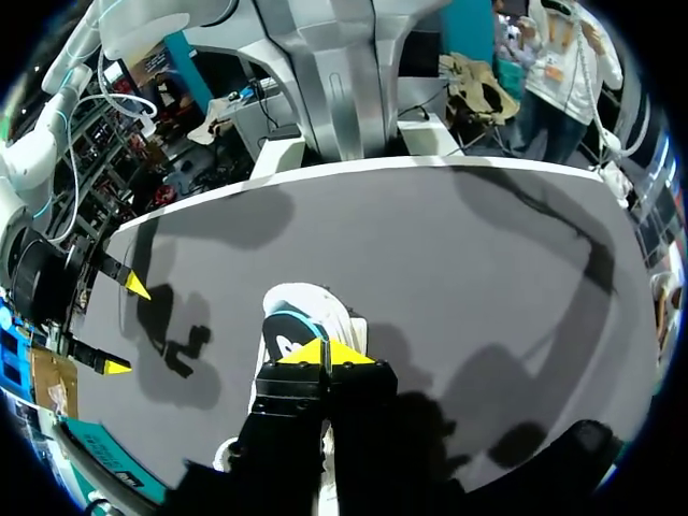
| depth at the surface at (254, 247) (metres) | 0.344 |
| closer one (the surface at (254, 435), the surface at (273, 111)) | surface at (254, 435) |
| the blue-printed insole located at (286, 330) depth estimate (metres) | 0.150 |
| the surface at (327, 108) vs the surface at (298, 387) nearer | surface at (298, 387) |
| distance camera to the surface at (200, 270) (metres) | 0.345 |
